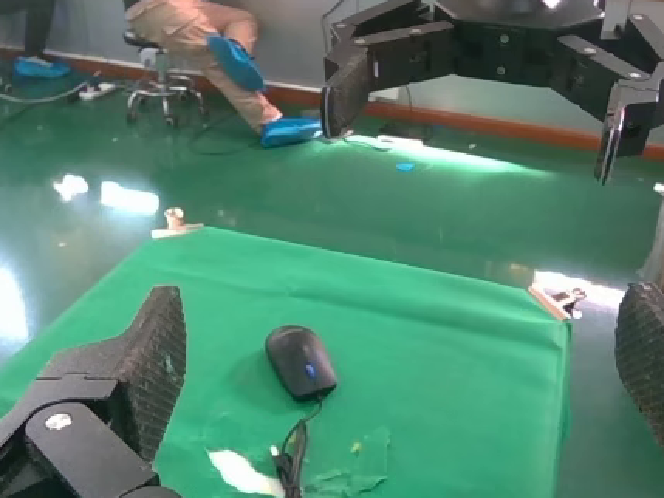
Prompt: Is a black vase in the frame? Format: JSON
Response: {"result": false}

